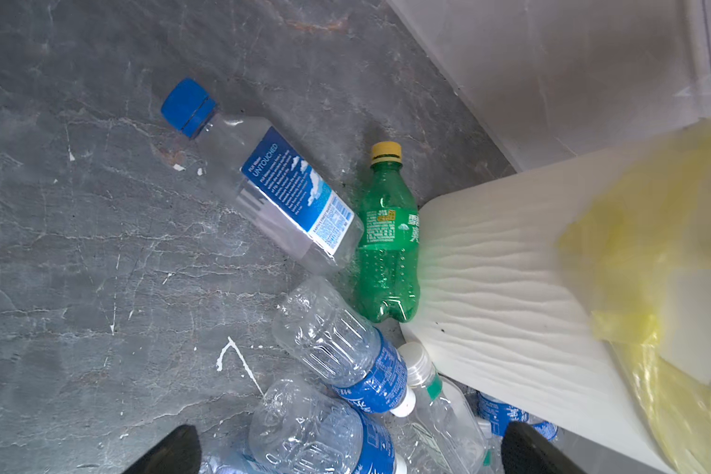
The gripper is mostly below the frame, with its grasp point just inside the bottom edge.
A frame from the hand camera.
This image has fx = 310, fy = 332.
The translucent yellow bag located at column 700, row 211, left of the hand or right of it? right
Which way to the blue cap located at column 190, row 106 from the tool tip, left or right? left
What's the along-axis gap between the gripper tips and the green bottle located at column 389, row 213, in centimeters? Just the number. 21.3
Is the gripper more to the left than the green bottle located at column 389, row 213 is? yes
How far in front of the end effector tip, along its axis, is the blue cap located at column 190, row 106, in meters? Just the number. 0.157
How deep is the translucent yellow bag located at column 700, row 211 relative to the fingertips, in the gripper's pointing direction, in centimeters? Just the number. 9.4
